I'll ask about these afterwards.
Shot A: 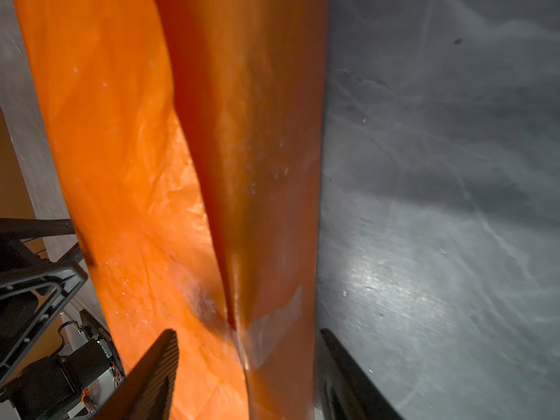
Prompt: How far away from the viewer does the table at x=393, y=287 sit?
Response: approx. 14.5 cm

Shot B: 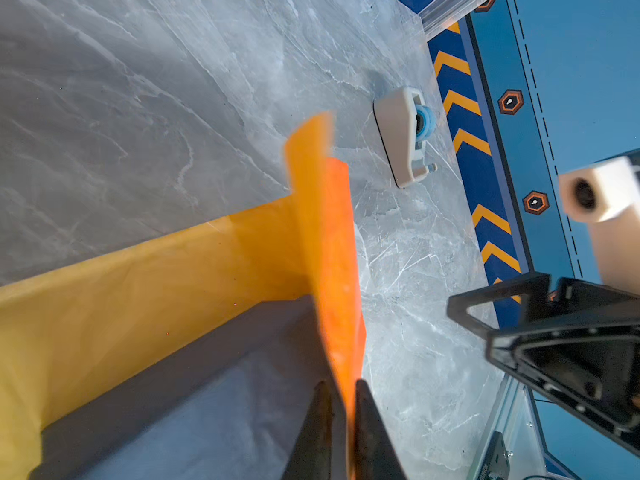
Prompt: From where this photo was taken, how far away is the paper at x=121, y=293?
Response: approx. 17.4 cm

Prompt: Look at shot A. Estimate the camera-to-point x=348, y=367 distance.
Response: approx. 7.7 cm

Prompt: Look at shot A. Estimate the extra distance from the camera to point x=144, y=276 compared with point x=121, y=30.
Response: approx. 5.1 cm

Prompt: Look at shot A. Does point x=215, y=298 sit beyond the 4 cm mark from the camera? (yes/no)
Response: yes

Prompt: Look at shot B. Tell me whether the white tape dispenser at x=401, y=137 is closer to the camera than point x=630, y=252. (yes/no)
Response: no

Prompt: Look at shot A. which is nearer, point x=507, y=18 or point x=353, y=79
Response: point x=507, y=18

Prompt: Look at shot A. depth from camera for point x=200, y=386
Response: approx. 11.9 cm

